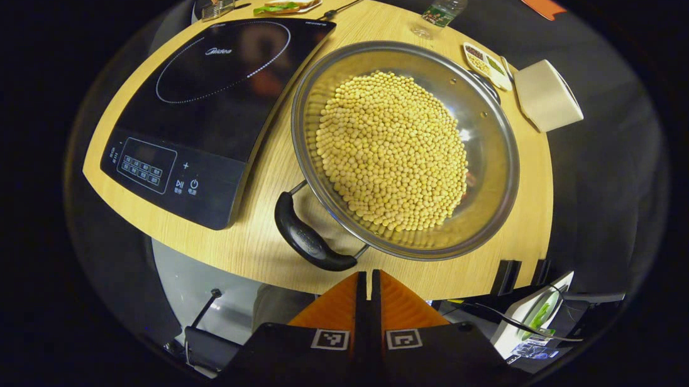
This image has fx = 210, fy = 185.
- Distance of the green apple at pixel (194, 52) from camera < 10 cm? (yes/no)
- No green apple visible.
